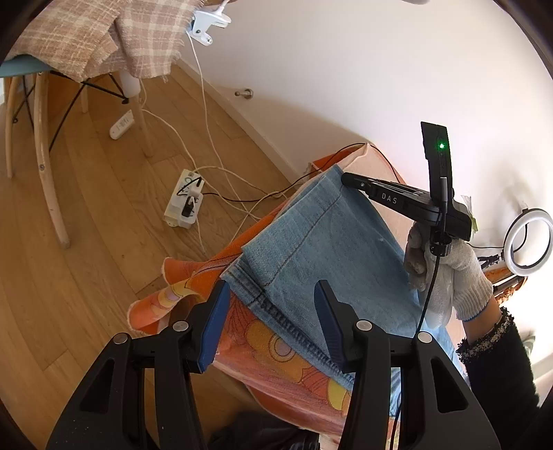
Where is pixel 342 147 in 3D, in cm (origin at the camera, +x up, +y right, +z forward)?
(30.2, 25.0, 70.3)

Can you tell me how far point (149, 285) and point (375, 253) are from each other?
0.46 meters

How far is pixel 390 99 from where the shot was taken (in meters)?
0.52

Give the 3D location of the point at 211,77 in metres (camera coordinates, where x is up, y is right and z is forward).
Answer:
(0.814, -0.329, 0.883)

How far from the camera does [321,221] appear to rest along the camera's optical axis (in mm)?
218

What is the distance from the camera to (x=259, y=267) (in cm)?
13.8

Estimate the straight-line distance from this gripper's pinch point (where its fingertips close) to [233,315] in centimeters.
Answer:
4.2

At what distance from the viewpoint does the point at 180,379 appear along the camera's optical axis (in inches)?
1.86

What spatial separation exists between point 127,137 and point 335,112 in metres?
0.72

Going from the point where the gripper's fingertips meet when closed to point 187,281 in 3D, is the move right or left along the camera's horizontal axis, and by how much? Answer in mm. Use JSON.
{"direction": "left", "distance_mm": 66}

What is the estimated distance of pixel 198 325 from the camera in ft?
0.25

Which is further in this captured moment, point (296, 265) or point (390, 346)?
point (296, 265)

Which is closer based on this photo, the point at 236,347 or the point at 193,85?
the point at 236,347

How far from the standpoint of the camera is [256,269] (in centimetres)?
13.7

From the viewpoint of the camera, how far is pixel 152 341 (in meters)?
0.07

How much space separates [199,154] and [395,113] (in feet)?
2.20

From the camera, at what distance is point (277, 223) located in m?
0.17

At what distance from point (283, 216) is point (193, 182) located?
39.4 cm

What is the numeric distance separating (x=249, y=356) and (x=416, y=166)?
720 millimetres

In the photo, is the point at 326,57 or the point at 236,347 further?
the point at 326,57

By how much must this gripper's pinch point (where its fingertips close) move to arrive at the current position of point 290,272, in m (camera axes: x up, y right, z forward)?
(0.004, 0.013, 0.029)

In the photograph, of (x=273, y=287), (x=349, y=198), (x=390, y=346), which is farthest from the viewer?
(x=349, y=198)

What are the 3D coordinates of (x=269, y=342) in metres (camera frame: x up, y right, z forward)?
(-0.085, -0.003, 0.147)

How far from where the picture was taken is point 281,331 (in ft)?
0.50

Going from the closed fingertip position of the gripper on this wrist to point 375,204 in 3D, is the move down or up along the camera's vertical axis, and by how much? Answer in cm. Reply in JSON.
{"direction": "up", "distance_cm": 8.3}

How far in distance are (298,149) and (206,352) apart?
2.753 feet

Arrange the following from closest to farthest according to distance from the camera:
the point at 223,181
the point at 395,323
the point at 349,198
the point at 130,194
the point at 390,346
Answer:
the point at 390,346, the point at 395,323, the point at 349,198, the point at 130,194, the point at 223,181
